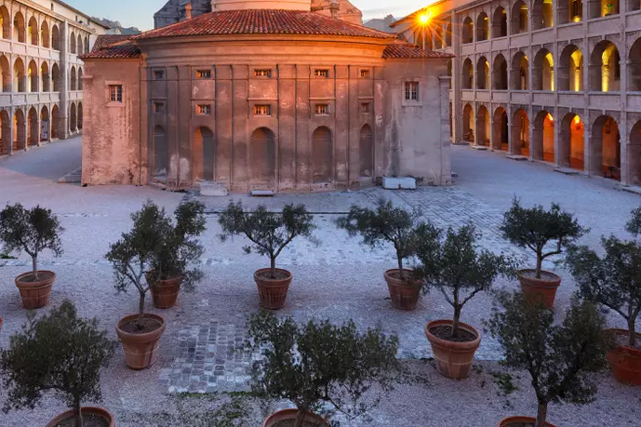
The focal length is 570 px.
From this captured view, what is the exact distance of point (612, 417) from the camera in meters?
10.2

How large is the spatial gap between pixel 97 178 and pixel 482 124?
111 ft

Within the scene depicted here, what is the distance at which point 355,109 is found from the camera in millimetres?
29222

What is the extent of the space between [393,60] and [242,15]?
8.56 metres

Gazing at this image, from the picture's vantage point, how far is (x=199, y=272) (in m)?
12.9

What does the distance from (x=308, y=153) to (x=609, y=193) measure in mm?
14832

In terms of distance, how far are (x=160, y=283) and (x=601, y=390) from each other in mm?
9075

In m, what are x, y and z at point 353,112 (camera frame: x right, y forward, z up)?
(1.64, 29.15, 5.27)

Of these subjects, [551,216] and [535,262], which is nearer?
[551,216]

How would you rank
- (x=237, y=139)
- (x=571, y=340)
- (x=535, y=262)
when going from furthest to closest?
(x=237, y=139) > (x=535, y=262) > (x=571, y=340)

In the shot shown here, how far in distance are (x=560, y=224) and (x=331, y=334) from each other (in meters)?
8.83

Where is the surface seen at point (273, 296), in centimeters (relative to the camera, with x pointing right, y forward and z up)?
(-118, 1397, -197)

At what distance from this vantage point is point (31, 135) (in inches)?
1916

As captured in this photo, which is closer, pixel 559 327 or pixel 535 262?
pixel 559 327

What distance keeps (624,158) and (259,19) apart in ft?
66.5

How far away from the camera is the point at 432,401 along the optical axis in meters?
10.4

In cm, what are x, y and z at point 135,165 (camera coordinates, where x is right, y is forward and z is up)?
(-1016, 2985, 264)

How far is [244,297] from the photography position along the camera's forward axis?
14785mm

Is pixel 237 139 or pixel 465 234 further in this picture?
pixel 237 139

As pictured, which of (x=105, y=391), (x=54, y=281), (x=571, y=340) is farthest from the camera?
(x=54, y=281)

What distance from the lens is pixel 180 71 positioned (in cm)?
2756

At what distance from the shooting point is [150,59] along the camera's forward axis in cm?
2852

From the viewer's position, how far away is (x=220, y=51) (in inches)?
1056
